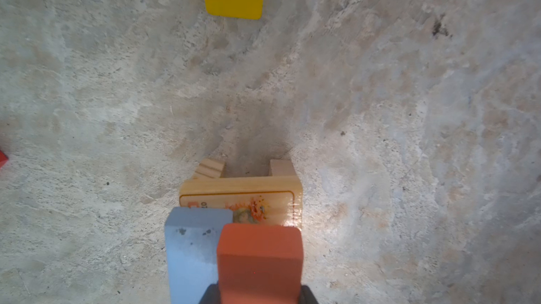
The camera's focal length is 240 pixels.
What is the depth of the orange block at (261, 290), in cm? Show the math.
True size ≈ 2.8 cm
Opposite edges: (220, 290), (299, 290)
Apparent size = 299 - 220 = 79 px
Depth = focal length × true size / apparent size = 240 × 2.8 / 79 = 8.5 cm
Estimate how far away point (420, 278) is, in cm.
18.6
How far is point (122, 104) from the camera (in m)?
0.142
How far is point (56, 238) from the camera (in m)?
0.174
